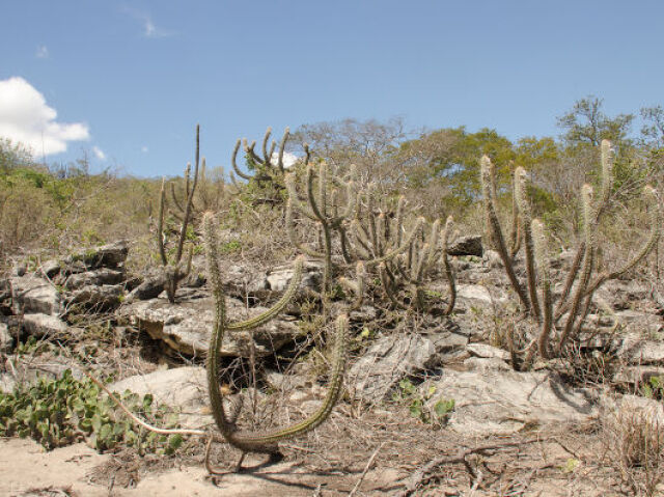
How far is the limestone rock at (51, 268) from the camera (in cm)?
590.6
